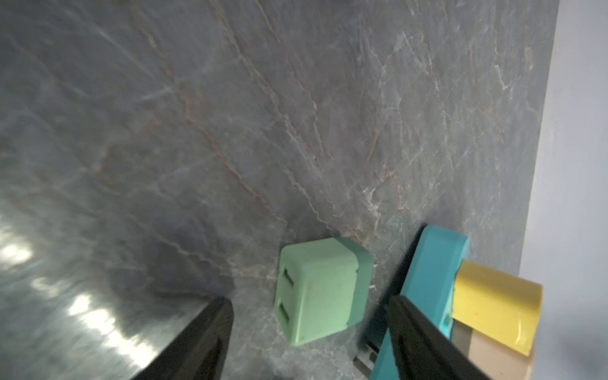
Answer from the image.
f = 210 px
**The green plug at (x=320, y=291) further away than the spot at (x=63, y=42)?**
yes

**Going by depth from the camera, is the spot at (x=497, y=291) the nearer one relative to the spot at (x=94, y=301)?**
no

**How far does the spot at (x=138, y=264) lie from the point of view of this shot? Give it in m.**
0.081 m

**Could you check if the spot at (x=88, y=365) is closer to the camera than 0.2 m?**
yes

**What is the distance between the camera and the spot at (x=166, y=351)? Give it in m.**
0.064 m

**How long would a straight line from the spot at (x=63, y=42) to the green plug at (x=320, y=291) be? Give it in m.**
0.119 m

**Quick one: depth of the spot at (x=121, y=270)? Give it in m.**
0.079 m

